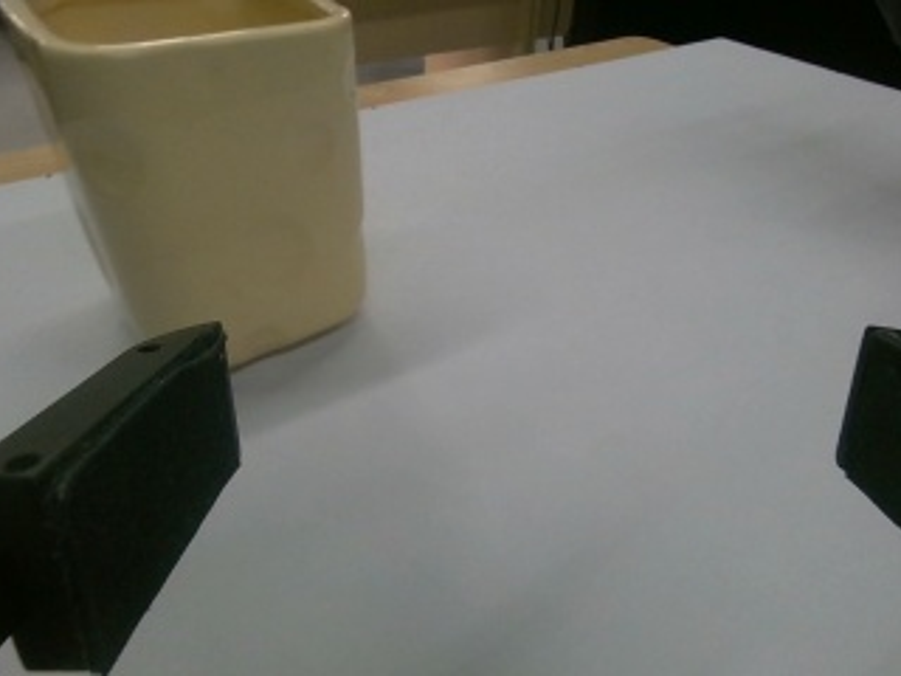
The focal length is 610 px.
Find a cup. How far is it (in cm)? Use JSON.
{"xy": [198, 91], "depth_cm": 15.6}
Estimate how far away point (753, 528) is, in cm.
18.2
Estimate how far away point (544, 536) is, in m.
0.177
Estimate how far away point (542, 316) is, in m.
0.255
